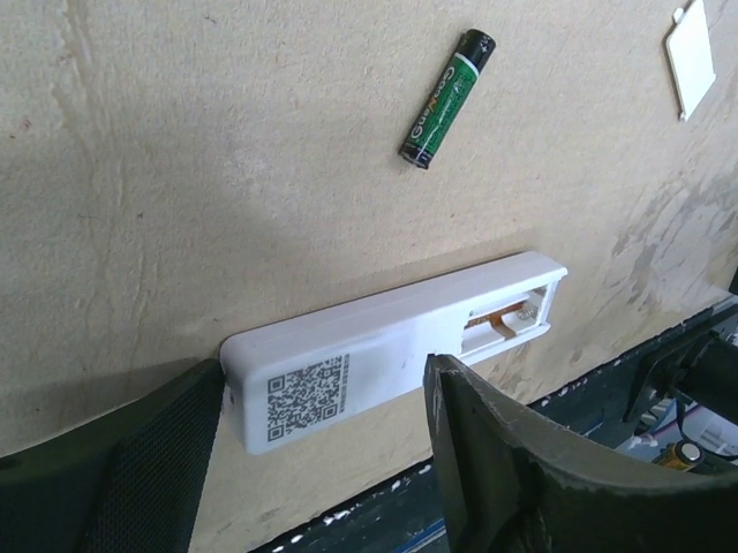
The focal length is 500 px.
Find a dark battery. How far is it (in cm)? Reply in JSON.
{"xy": [476, 45], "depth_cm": 14.6}
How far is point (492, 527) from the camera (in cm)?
9.5
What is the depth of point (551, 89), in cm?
18.8
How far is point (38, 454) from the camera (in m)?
0.078
